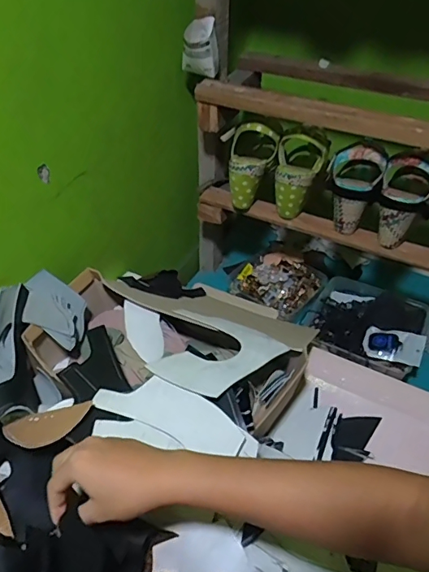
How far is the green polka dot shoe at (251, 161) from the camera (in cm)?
80.4
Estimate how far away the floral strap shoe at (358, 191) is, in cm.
75.8
